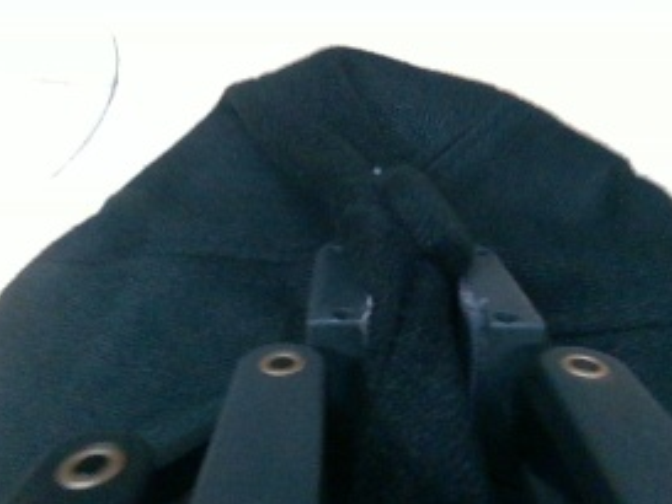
> From the camera's point of view, which is nearer: the spot at <508, 384> or the spot at <577, 207>?
spot at <508, 384>
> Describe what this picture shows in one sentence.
A two-fingered dark gripper is over a piece of dark, soft-looking fabric lying on a bright white surface, with a fold of the fabric between its fingertips.
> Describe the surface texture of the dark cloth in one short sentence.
It looks soft and slightly fuzzy, with creases and folds.
> Work out how far the point located at <198, 269> is from the spot at <577, 207>. Measure in centimetres.
9.9
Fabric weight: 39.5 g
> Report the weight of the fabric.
39.5 g
> Estimate the camera's range to the point located at <198, 269>. Measure in centimetres.
13.1
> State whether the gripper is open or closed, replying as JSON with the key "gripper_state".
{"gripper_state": "open"}
